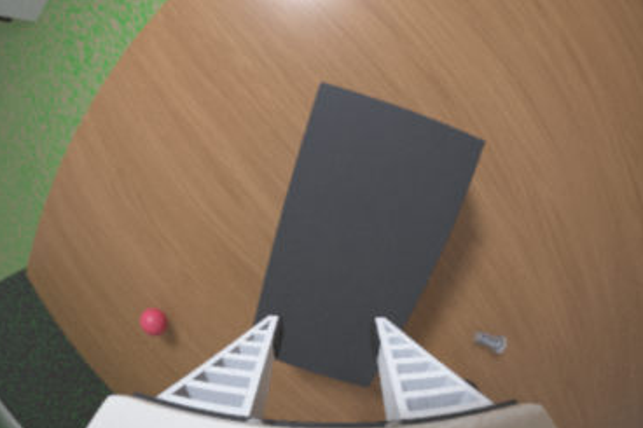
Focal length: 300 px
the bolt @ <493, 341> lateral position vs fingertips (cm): 17.8 right
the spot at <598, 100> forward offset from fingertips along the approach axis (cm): 12.4
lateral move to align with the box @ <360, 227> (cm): 2.0 right
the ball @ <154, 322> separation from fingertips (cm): 28.8
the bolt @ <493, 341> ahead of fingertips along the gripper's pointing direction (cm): 11.4
